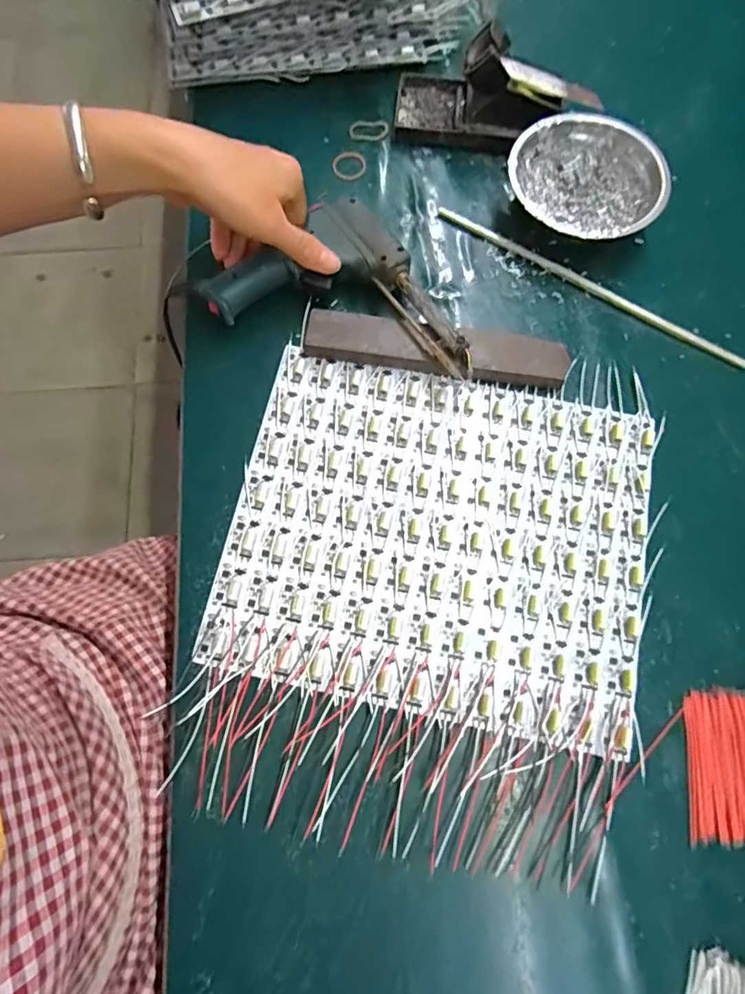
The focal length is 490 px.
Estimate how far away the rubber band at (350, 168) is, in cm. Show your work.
Endpoints: (331, 166), (366, 166)
Physical size ~ 3.2 cm
Size in pixels = 366 - 331 = 35 px
Depth = focal length * physical size / size in pixels = 490 * 3.2 / 35 = 44.8 cm
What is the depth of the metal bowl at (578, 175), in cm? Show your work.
Endpoints: (509, 175), (671, 175)
Physical size ~ 14.0 cm
Size in pixels = 671 - 509 = 162 px
Depth = focal length * physical size / size in pixels = 490 * 14.0 / 162 = 42.3 cm
